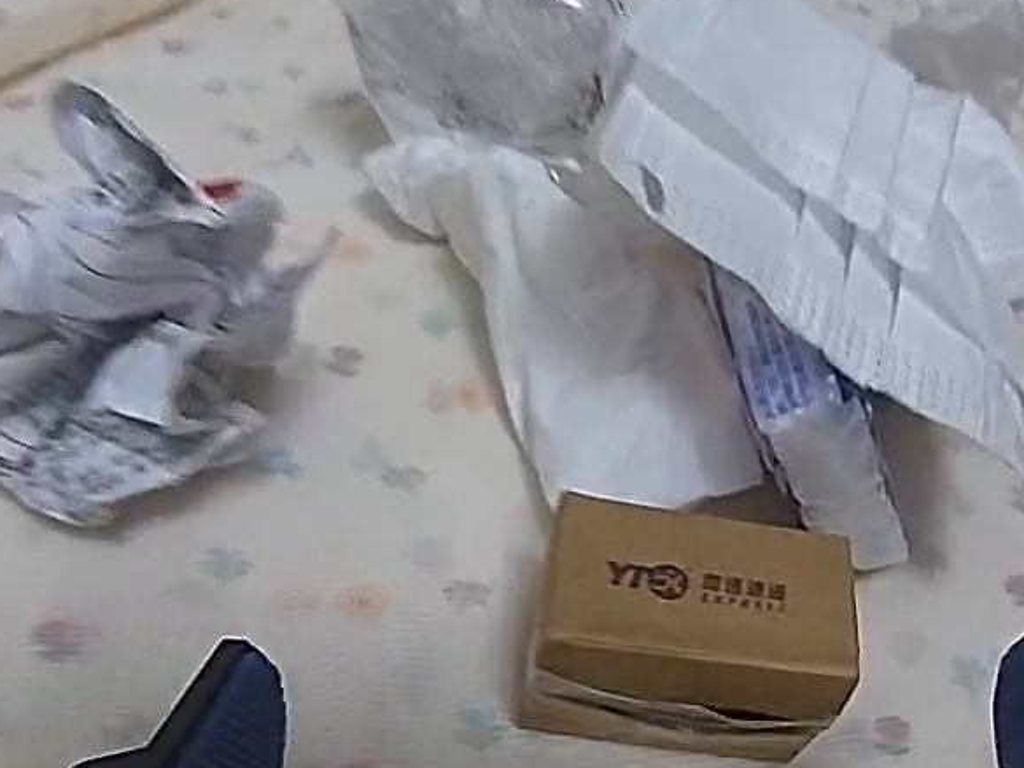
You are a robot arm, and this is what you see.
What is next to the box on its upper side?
A crumpled white sheet or bag lies next to the box.
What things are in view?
A cardboard box, crumpled paper, clear plastic, white wrapping and gripper tips.
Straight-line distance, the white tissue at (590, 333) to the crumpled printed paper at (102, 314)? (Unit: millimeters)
87 mm.
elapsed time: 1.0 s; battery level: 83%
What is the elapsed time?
1.0 s
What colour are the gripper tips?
The gripper tips are dark blue and black.
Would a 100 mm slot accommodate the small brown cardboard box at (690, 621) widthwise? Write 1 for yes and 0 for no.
1
